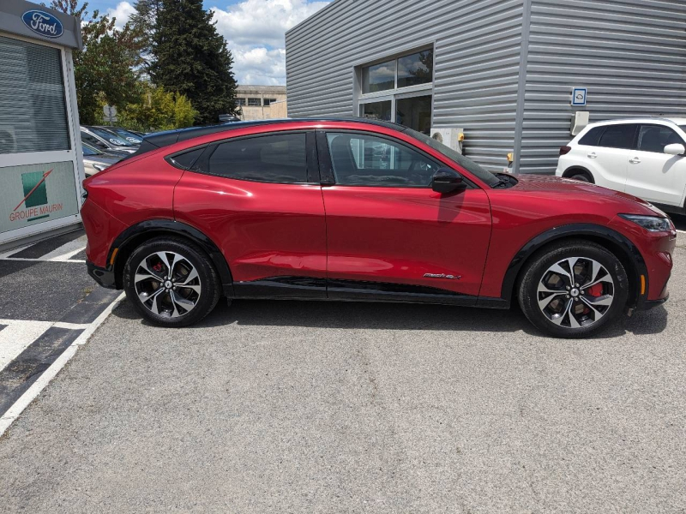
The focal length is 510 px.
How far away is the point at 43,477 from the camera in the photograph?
2.40 meters

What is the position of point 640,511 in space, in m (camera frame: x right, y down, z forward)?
(1.24, 1.06, 2.13)

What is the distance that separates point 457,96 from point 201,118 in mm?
38368

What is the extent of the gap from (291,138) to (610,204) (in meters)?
2.43

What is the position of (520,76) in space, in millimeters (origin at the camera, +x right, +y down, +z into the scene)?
(3118, -3179, 9062)

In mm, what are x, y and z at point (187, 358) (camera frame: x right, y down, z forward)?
(-1092, 713, 3611)

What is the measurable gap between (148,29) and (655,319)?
186ft

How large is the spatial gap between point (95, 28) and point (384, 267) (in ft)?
81.3

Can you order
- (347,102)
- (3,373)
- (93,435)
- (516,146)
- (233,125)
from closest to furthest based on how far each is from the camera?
(93,435), (3,373), (233,125), (516,146), (347,102)

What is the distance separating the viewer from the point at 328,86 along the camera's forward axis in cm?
1698

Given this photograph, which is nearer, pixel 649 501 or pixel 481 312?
pixel 649 501

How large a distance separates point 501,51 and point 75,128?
24.2 ft

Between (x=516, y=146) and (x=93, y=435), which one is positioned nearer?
(x=93, y=435)

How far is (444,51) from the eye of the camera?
11.0 meters

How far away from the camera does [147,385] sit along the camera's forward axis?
3.24 metres

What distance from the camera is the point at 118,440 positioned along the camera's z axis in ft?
8.80

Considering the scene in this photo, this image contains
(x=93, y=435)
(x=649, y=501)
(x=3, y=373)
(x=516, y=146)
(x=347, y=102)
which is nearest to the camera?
(x=649, y=501)

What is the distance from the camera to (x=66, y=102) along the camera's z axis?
761 cm

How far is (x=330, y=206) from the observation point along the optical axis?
380 cm

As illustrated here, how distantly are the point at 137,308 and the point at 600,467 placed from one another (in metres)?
3.38

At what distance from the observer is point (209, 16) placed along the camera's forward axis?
153 feet

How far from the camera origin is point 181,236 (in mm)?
3986
